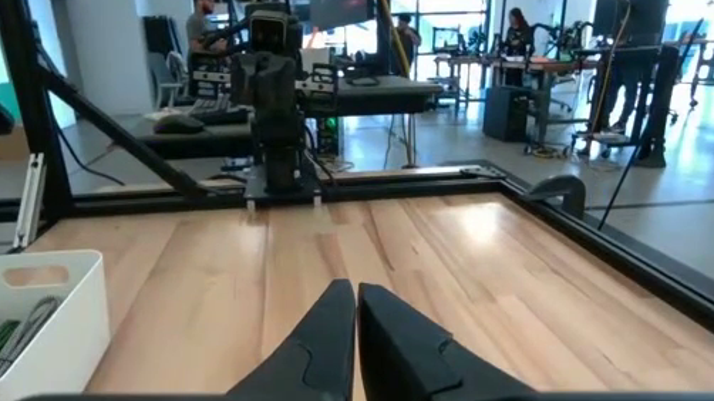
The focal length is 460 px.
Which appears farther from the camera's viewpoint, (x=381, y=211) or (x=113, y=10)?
(x=113, y=10)

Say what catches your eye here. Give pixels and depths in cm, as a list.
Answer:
- bin (33, 289): 40.0 cm

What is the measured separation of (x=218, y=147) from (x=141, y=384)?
733 mm

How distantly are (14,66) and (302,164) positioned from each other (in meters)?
0.444

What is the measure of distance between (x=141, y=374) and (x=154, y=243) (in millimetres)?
278

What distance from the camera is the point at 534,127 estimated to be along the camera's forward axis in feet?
15.633

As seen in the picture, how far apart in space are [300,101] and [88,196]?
0.423 meters

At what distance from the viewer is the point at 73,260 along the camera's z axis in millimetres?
401

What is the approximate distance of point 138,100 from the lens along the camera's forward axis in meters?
5.225

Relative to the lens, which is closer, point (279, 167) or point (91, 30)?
point (279, 167)

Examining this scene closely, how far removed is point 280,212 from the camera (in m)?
0.712

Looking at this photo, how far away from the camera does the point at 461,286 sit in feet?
1.641

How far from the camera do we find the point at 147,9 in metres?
5.059

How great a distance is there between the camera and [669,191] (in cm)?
339.8

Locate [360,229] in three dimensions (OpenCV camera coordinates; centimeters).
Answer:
(0.3, 4.1, 65.0)

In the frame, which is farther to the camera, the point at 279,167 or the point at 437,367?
the point at 279,167

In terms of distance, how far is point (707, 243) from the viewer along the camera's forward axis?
260.4cm

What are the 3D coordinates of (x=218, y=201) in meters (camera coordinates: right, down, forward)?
(-0.225, 0.001, 0.729)
